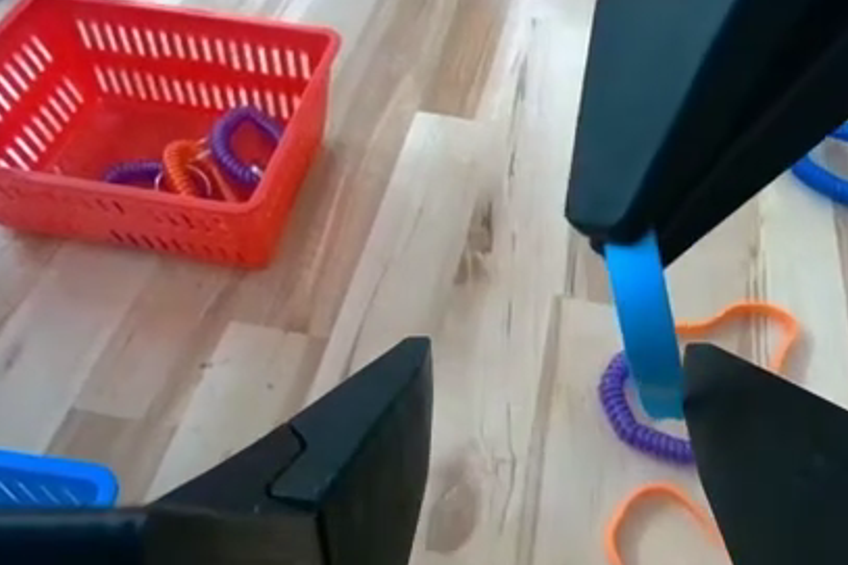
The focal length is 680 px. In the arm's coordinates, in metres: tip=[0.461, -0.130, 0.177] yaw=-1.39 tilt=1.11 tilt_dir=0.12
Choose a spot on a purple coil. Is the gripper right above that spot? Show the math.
Purple coil: pixel (665, 447)
Where the gripper would land: (558, 382)
Offset right in the image ≈ 0.069 m
Offset up in the image ≈ 0.063 m (measured parallel to the ground, though from here the point appears below the landing spot)
Image right, in the arm's axes = (cos(yaw), sin(yaw)) = (cos(-1.39), sin(-1.39)) = (0.180, -0.984)
Image up, in the arm's axes = (-sin(yaw), cos(yaw)) = (0.984, 0.180)
Move = offset right · image right + offset up · image up = 0.069 · (0.180, -0.984) + 0.063 · (0.984, 0.180) = (0.074, -0.057) m
Goal = tip + move = (0.461, -0.130) + (0.074, -0.057) = (0.535, -0.187) m
Length of the move = √(0.074² + (-0.057)²) = 0.093 m
Lined up (within 0.02 m)? 0.093 ≥ 0.02, so no
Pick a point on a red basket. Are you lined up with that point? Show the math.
Red basket: pixel (105, 78)
Where the gripper would land: (558, 382)
Offset right in the image ≈ -0.199 m
Offset up in the image ≈ 0.244 m
Image right, in the arm's axes = (cos(yaw), sin(yaw)) = (cos(-1.39), sin(-1.39)) = (0.180, -0.984)
Image up, in the arm's axes = (-sin(yaw), cos(yaw)) = (0.984, 0.180)
Move = offset right · image right + offset up · image up = -0.199 · (0.180, -0.984) + 0.244 · (0.984, 0.180) = (0.204, 0.240) m
Goal = tip + move = (0.461, -0.130) + (0.204, 0.240) = (0.665, 0.110) m
Length of the move = √(0.204² + 0.240²) = 0.315 m
Lined up (within 0.02 m)? 0.315 ≥ 0.02, so no
